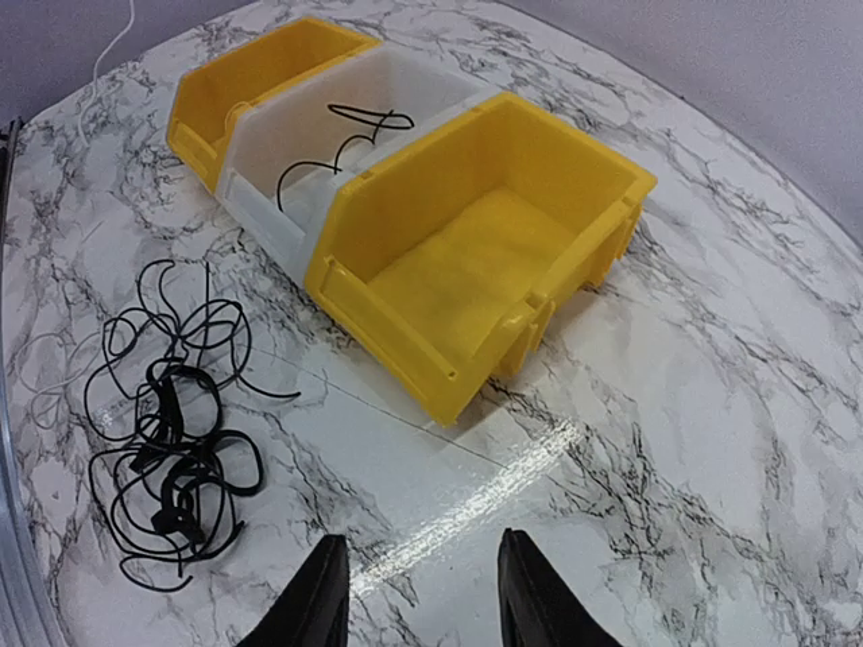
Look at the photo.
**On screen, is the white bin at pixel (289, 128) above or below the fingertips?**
Above.

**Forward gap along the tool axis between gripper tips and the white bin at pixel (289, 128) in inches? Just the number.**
11.1

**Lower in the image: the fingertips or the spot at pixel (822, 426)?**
The fingertips.

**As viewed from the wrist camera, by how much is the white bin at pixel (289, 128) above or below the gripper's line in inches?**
up: 3.0

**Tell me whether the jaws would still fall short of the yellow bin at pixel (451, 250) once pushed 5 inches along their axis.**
Yes.

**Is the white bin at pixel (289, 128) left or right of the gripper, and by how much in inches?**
left: 3.8

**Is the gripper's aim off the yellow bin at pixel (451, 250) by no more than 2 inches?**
Yes.

